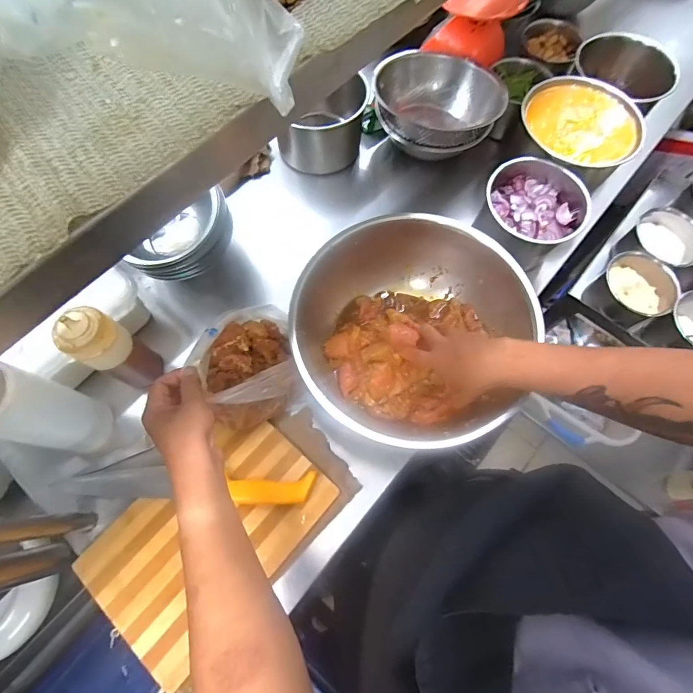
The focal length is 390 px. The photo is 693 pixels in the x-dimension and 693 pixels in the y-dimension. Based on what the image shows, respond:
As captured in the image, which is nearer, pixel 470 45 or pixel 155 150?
pixel 155 150

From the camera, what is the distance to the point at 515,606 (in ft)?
0.682

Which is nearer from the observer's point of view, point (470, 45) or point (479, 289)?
point (479, 289)

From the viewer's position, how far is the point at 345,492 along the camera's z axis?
21.40 inches

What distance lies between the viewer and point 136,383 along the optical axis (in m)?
0.589

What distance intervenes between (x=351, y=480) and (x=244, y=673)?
26.7 cm

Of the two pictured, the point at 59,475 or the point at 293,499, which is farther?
the point at 59,475

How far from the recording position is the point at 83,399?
550mm

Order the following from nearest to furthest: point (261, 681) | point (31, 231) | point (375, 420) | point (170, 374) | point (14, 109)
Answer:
1. point (31, 231)
2. point (14, 109)
3. point (261, 681)
4. point (170, 374)
5. point (375, 420)

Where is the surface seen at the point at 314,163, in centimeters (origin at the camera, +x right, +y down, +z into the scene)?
(-6.1, -34.6, 74.2)

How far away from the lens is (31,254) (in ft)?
0.695

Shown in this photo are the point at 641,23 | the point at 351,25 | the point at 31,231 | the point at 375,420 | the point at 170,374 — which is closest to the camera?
the point at 31,231

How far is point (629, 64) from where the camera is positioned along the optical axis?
0.723 m

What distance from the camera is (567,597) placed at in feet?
0.655

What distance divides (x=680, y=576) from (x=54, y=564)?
667 mm

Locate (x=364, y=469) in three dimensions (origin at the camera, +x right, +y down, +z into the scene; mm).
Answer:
(26, 179, 568)

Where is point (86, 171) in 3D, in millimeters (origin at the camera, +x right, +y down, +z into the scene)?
(-154, -104, 233)

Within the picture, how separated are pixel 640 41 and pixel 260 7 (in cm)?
83.8

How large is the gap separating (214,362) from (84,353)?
14.7 centimetres

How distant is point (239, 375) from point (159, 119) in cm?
32.1

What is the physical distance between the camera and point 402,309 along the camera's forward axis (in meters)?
0.646

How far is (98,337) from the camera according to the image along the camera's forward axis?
1.531ft

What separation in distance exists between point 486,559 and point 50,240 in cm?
32.5
